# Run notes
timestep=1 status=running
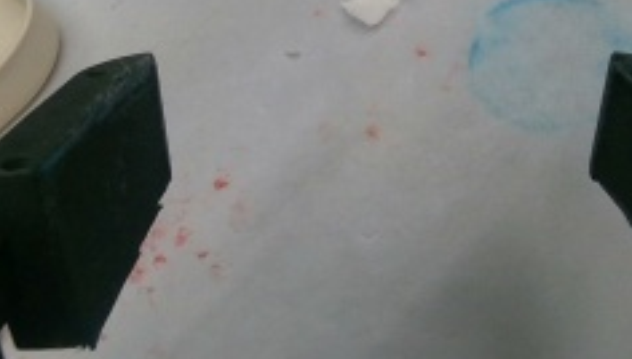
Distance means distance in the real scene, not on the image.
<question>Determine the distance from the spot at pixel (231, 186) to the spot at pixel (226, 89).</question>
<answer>1.4 inches</answer>
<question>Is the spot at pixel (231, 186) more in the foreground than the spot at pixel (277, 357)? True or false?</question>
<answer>false</answer>
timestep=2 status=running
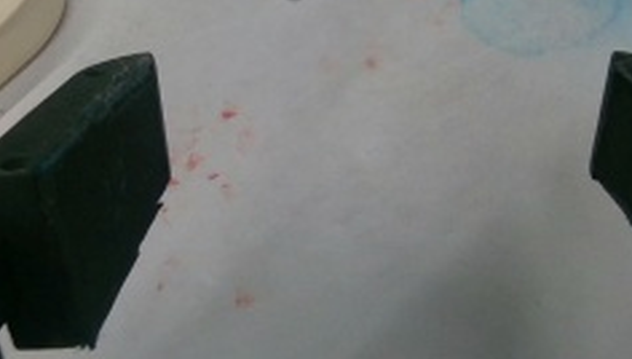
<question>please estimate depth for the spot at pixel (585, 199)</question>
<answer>5.1 inches</answer>
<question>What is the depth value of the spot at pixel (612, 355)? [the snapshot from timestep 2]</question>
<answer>4.5 inches</answer>
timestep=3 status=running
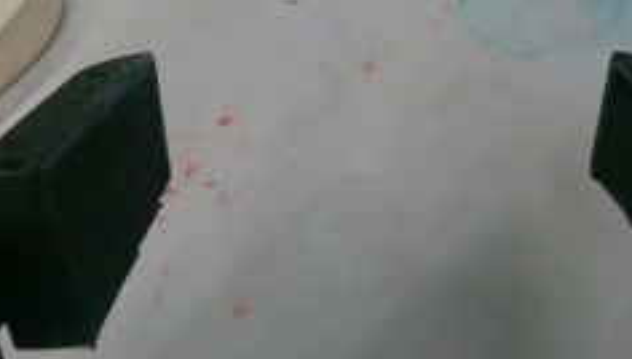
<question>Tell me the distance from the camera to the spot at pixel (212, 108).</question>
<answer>7.1 inches</answer>
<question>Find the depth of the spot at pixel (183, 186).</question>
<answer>6.7 inches</answer>
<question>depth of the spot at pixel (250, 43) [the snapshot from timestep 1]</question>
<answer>7.6 inches</answer>
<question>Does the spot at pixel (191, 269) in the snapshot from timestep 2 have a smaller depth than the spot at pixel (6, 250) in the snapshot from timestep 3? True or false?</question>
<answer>false</answer>
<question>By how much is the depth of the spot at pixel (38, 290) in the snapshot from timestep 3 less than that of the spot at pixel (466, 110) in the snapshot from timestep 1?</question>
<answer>3.0 inches</answer>
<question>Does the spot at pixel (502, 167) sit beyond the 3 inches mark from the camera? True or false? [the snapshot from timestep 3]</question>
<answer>true</answer>
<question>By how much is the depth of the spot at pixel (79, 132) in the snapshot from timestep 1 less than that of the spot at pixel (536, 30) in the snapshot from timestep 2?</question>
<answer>3.0 inches</answer>
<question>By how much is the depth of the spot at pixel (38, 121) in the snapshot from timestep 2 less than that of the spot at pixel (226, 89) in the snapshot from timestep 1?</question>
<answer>4.1 inches</answer>
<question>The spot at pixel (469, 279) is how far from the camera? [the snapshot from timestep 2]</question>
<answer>5.2 inches</answer>
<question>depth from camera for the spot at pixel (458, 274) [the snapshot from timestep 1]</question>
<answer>5.2 inches</answer>
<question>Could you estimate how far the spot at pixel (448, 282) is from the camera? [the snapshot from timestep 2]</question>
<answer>5.2 inches</answer>
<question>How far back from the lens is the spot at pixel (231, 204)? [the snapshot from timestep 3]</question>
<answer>6.4 inches</answer>
